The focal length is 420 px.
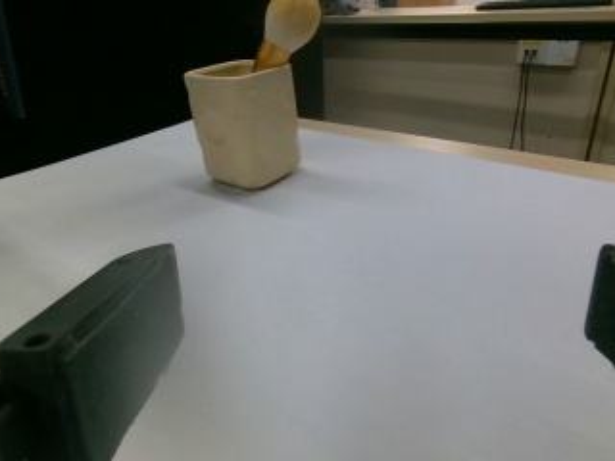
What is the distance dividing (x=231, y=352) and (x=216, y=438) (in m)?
0.05

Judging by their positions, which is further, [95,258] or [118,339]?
[95,258]

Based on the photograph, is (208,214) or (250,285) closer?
(250,285)

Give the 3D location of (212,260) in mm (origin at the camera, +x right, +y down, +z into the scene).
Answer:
(-69, 22, 315)

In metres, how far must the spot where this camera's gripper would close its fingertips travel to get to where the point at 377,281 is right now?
0.17

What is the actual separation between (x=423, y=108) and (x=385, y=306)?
4.757 ft

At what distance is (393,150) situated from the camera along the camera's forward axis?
0.48 m

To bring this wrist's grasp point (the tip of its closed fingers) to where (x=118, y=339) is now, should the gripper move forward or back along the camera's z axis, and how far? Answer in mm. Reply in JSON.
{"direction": "back", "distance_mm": 43}

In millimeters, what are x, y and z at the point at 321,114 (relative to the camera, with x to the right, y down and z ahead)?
(53, -407, 1462)

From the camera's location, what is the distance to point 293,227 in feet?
1.14

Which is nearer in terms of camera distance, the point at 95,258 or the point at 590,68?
the point at 95,258

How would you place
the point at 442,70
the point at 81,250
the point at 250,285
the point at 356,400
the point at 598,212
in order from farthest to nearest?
the point at 442,70, the point at 81,250, the point at 598,212, the point at 250,285, the point at 356,400

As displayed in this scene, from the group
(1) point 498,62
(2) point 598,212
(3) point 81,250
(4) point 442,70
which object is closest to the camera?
(2) point 598,212

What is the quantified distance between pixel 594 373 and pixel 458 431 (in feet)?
0.25

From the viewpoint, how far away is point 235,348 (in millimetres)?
235

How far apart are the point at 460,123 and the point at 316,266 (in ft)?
4.53

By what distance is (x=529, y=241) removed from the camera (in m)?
0.29

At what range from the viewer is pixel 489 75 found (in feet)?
4.44

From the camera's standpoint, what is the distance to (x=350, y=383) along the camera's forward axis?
0.670ft

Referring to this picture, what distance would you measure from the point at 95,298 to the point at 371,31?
156.2cm

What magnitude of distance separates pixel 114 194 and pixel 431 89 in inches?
52.26

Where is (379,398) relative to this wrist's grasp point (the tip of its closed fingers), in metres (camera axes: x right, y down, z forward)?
(0.015, 0.073, 0.084)

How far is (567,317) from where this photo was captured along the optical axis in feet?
0.73

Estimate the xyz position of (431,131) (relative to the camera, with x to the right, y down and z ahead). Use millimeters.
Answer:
(477, -380, 1566)

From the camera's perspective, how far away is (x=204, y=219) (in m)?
0.37

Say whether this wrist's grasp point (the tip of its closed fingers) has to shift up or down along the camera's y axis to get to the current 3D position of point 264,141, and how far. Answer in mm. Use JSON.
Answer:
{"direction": "up", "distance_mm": 90}

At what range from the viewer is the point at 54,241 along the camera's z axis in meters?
0.37
